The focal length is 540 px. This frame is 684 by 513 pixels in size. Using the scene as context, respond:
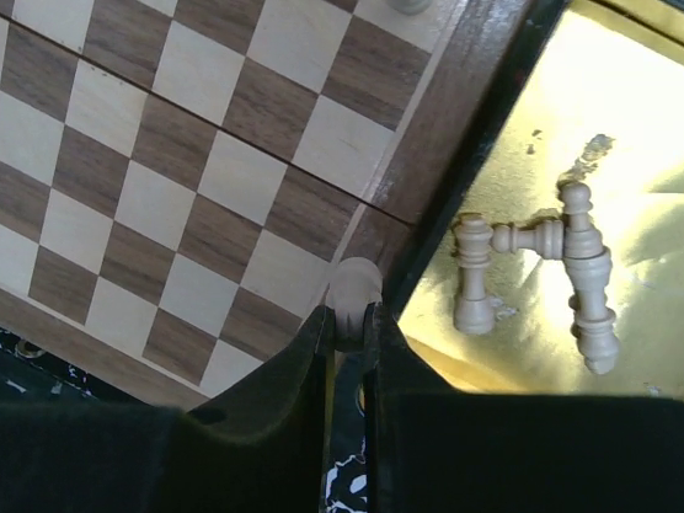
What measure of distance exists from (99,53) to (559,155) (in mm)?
182

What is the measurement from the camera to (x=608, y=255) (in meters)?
0.198

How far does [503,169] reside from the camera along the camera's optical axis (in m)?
0.209

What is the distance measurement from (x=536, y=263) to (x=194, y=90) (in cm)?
15.3

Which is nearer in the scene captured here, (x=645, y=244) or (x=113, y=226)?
(x=645, y=244)

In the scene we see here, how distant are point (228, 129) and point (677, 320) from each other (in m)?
0.199

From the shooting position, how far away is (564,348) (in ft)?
0.751

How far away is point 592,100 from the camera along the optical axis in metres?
0.193

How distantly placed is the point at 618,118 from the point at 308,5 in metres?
0.121

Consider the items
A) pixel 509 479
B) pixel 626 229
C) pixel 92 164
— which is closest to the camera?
pixel 509 479

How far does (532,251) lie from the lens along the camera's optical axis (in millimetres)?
217

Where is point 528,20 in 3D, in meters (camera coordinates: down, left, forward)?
(-0.078, -0.062, 0.172)

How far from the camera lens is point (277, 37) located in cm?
19.2

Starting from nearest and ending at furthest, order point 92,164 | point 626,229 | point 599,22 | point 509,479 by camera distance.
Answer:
point 509,479, point 599,22, point 626,229, point 92,164

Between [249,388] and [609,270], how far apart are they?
163 millimetres

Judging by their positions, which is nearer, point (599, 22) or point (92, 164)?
point (599, 22)

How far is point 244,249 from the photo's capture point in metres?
0.225

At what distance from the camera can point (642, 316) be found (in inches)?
8.50

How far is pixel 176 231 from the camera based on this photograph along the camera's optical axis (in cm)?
22.9

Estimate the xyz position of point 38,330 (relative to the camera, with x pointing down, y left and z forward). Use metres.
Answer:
(0.036, 0.146, 0.267)

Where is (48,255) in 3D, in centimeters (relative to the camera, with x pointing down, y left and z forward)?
(-0.1, 13.2, 24.9)

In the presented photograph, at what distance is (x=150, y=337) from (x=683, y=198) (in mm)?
235

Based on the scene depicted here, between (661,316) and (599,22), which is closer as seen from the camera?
(599,22)
